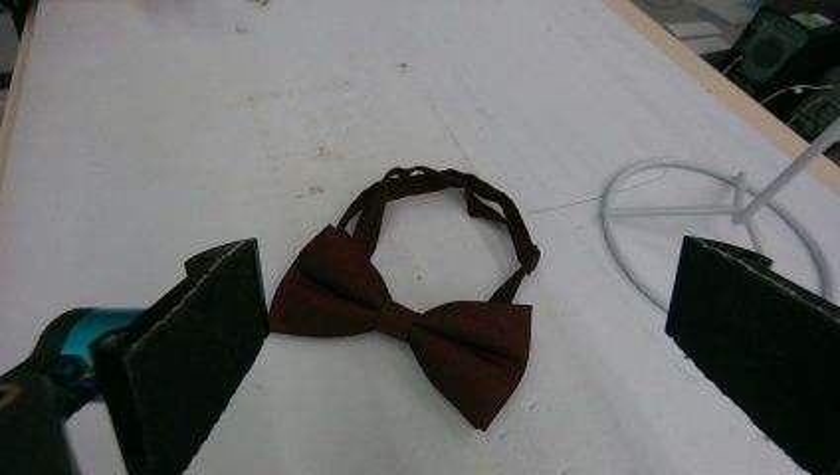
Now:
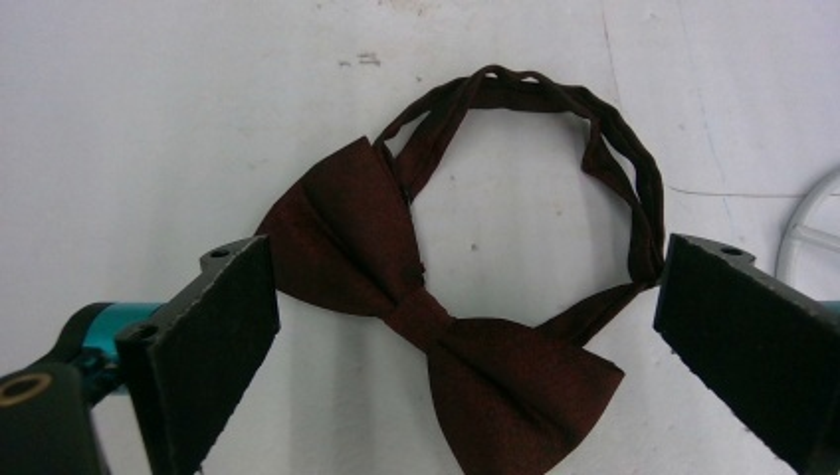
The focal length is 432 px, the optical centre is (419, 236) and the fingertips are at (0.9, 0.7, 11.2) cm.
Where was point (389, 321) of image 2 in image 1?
[377, 326]
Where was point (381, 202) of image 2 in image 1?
[351, 256]
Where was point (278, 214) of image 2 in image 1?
[284, 287]
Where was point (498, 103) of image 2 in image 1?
[404, 193]
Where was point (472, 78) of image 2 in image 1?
[383, 180]
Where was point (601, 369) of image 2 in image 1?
[518, 308]
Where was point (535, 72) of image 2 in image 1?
[420, 166]
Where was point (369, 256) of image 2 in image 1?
[354, 291]
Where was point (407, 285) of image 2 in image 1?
[382, 297]
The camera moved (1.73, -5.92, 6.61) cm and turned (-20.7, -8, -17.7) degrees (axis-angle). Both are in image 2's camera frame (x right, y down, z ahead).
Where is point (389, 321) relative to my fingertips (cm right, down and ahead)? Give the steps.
Match in image 1: (377, 326)
Lens distortion: small
With the camera's turn undone = (377, 326) rotated by (20.7, 8, 17.7) degrees = (436, 163)
Disparity in y = 163 - 321 = -158 px
Pixels from centre = 163 - 236 = -73 px
Depth = (focal length * move down - pixels from centre * move ahead) / disparity = (432 * (-5.92) - (-73) * 6.61) / (-158) = (-2557.44 - (-482.53)) / (-158) = -2074.91 / (-158) = 13.1 cm
Right of the camera = (x - centre x) * depth / focal length = (389 - 419) * 13.1 / 432 = -0.9 cm
Down from the camera = (y - centre y) * depth / focal length = (321 - 236) * 13.1 / 432 = 2.6 cm
From the fingertips = (right, down, depth) - fingertips = (-0.9, 2.6, 13.1) - (0.9, 0.7, 11.2) = (-1.8, 1.9, 1.9) cm
Would closing now pinch that exact spot? no
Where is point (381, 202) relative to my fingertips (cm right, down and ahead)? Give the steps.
Match in image 1: (351, 256)
Lens distortion: small
With the camera's turn undone = (351, 256) rotated by (20.7, 8, 17.7) degrees = (431, 85)
Disparity in y = 85 - 202 = -117 px
Pixels from centre = 85 - 236 = -151 px
Depth = (focal length * move down - pixels from centre * move ahead) / disparity = (432 * (-5.92) - (-151) * 6.61) / (-117) = (-2557.44 - (-998.11)) / (-117) = -1559.33 / (-117) = 13.3 cm
Right of the camera = (x - centre x) * depth / focal length = (381 - 419) * 13.3 / 432 = -1.2 cm
Down from the camera = (y - centre y) * depth / focal length = (202 - 236) * 13.3 / 432 = -1.0 cm
From the fingertips = (right, down, depth) - fingertips = (-1.2, -1.0, 13.3) - (0.9, 0.7, 11.2) = (-2.1, -1.7, 2.1) cm
Would closing now pinch that exact spot? no
